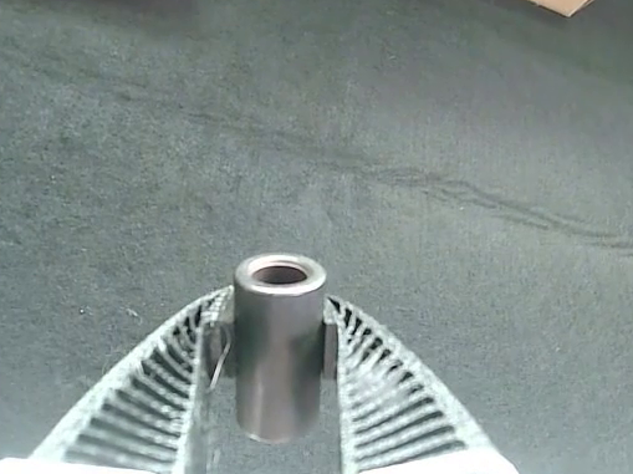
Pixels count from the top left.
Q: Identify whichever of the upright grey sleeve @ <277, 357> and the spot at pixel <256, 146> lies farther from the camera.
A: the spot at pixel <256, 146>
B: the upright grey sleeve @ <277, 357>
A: A: the spot at pixel <256, 146>
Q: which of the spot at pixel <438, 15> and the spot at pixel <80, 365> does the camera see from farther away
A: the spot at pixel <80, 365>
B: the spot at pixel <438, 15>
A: B: the spot at pixel <438, 15>
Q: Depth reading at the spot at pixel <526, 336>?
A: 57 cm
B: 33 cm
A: B: 33 cm
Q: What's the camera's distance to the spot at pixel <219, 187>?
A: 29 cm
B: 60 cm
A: A: 29 cm
